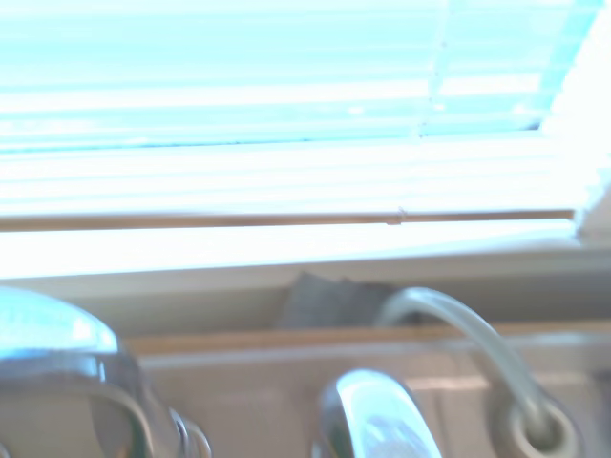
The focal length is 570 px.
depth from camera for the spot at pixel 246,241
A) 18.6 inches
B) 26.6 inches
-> B
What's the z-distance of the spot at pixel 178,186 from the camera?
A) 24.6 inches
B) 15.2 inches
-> A
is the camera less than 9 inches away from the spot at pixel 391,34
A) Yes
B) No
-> B
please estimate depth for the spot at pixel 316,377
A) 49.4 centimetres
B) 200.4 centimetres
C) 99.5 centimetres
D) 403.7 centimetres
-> A
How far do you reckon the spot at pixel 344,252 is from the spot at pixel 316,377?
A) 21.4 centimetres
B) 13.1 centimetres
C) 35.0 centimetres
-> A
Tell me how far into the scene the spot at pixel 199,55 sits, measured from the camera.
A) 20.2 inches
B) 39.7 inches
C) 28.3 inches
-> A
